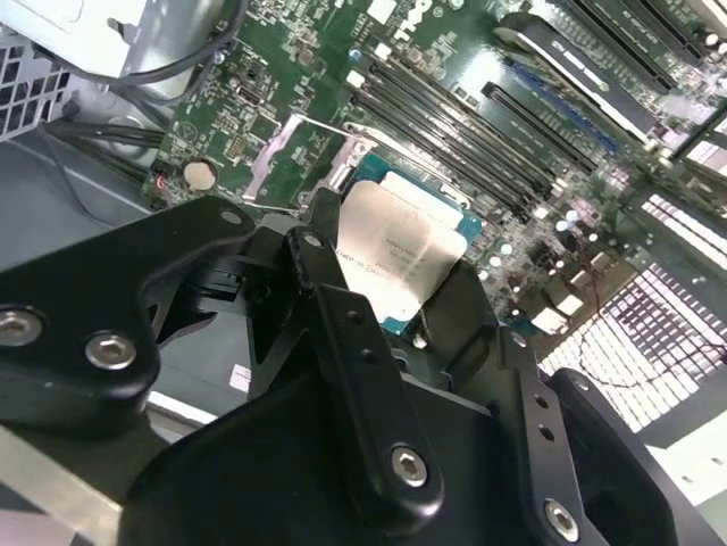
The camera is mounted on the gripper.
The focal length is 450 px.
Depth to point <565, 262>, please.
337 mm
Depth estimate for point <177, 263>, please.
84 mm
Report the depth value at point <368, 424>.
64 mm
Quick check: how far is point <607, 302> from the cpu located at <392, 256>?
237 mm
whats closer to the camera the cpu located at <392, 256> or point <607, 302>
the cpu located at <392, 256>
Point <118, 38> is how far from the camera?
187 mm
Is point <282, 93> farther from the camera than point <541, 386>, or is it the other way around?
point <282, 93>
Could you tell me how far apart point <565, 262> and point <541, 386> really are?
266 mm
